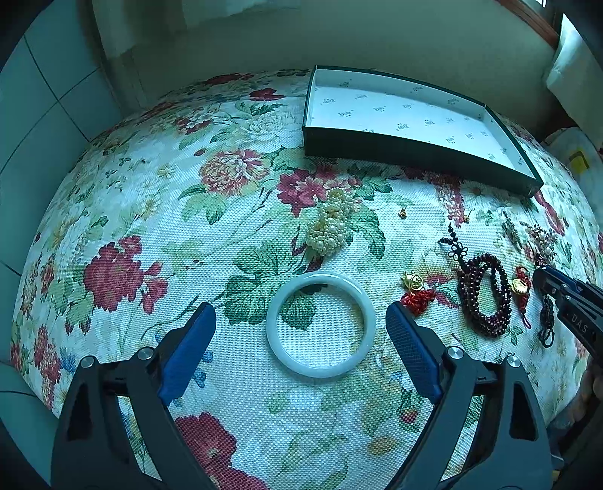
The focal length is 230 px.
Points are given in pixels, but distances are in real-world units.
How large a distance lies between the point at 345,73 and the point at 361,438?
44.6cm

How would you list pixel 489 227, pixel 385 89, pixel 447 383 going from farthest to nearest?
1. pixel 385 89
2. pixel 489 227
3. pixel 447 383

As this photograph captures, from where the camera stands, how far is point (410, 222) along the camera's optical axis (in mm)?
183

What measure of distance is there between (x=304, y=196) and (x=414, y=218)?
0.098 metres

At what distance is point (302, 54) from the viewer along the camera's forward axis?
41.5 cm

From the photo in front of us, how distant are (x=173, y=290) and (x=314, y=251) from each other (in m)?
0.112

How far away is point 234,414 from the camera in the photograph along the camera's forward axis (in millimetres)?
114

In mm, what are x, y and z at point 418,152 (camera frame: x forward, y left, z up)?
(197, -116, 89)

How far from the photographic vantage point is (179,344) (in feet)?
0.251

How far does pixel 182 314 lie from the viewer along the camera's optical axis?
0.483ft

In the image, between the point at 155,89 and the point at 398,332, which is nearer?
the point at 398,332

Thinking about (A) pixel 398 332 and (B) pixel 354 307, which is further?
(B) pixel 354 307

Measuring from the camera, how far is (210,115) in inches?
11.03

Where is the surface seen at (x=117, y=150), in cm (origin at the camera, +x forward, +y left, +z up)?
(26.4, 29.7, 15.0)

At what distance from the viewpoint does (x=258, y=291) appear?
0.157 metres

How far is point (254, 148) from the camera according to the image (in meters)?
0.233

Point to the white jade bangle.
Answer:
(320, 323)

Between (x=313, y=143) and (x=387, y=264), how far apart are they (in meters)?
0.130
